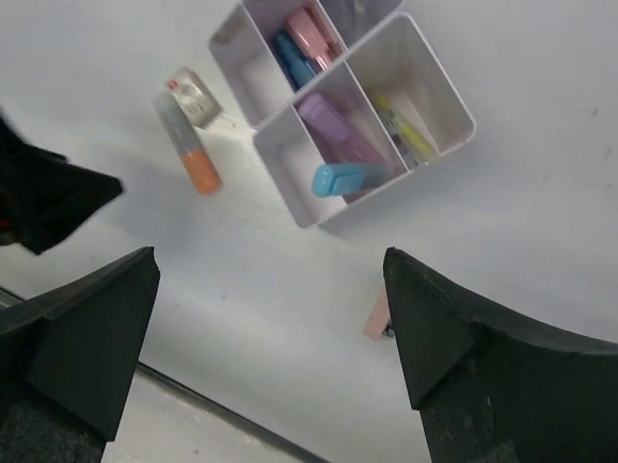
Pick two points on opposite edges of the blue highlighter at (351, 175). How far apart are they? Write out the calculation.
Real span ≈ 2.1 cm
Edge pixels: (350, 163), (353, 192)
Span in the image = √((353 − 350)² + (192 − 163)²) = 29 px
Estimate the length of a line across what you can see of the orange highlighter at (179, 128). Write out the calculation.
Real span ≈ 12.1 cm
Edge pixels: (161, 94), (213, 192)
Span in the image = √((213 − 161)² + (192 − 94)²) = 111 px
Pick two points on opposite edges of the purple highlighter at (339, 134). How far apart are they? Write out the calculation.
Real span ≈ 2.0 cm
Edge pixels: (331, 143), (349, 125)
Span in the image = √((349 − 331)² + (143 − 125)²) = 25 px
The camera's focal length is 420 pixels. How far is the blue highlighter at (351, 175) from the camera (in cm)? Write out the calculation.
Distance from the camera = focal length × real span / span in the image = 420 × 2.1 / 29 = 30.4 cm
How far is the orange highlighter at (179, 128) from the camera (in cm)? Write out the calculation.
Distance from the camera = focal length × real span / span in the image = 420 × 12.1 / 111 = 45.8 cm
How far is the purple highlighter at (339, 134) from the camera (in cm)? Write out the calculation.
Distance from the camera = focal length × real span / span in the image = 420 × 2.0 / 25 = 33.6 cm
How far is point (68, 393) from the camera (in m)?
0.09
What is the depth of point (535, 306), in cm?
37.1
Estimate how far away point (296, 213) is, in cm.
36.8
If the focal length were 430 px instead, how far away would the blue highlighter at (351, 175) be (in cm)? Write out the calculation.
Distance from the camera = focal length × real span / span in the image = 430 × 2.1 / 29 = 31.1 cm
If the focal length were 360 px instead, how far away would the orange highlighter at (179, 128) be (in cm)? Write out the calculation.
Distance from the camera = focal length × real span / span in the image = 360 × 12.1 / 111 = 39.2 cm
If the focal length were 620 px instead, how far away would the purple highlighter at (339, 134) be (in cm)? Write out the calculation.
Distance from the camera = focal length × real span / span in the image = 620 × 2.0 / 25 = 49.6 cm
